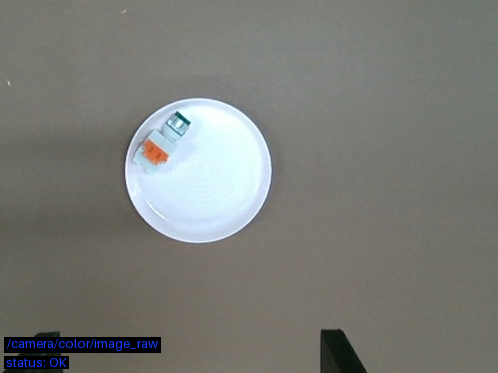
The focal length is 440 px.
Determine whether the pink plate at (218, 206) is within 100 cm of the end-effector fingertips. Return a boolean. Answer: true
